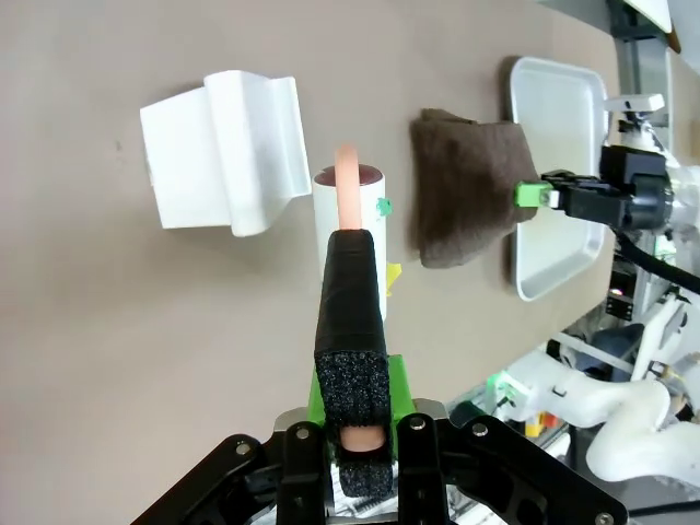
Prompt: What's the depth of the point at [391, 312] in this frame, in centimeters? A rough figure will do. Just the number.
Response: 46

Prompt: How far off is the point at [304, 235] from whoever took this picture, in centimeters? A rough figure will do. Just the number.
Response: 38

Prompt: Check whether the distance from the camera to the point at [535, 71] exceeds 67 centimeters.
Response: No

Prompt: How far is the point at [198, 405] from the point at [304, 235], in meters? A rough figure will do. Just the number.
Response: 0.20

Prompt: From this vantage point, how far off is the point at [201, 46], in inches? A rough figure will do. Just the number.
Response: 11

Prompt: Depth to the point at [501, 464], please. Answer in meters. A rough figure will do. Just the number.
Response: 0.09

